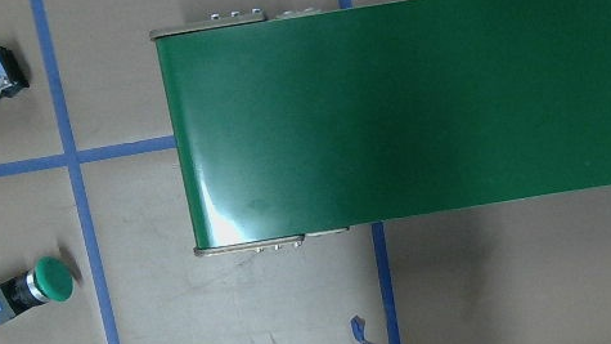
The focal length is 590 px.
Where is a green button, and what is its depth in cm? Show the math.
Pixel: (55, 282)
Edge pixels: (37, 262), (70, 295)
Apparent size = sqrt((70 - 37)^2 + (295 - 262)^2) = 47 px
True size ≈ 3.6 cm
Distance from the camera = focal length * true size / apparent size = 590 * 3.6 / 47 = 45.2 cm
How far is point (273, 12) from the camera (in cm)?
47.4
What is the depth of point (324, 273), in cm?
50.9
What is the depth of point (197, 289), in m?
0.508
